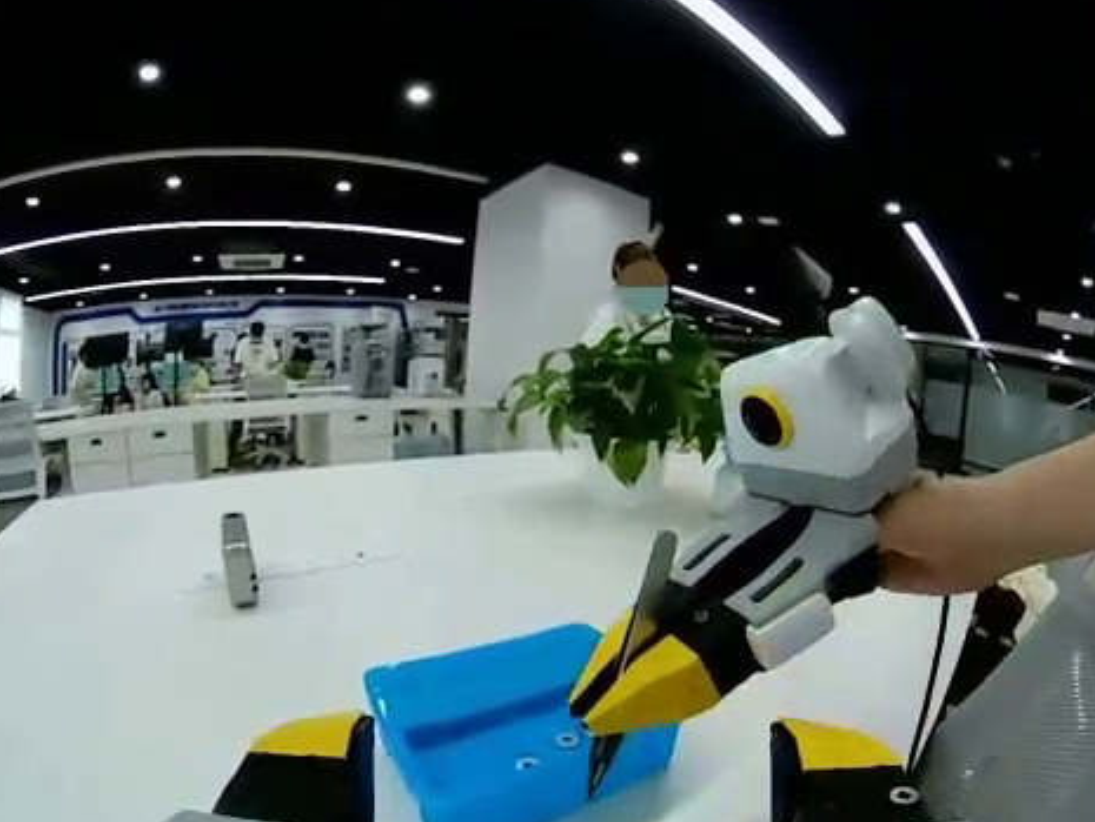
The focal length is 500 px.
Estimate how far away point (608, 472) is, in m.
0.835
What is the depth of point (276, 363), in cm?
429.9
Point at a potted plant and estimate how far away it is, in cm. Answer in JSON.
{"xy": [636, 394], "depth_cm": 70.2}
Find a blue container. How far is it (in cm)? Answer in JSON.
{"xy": [481, 731], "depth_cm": 29.2}
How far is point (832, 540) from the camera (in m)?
0.170
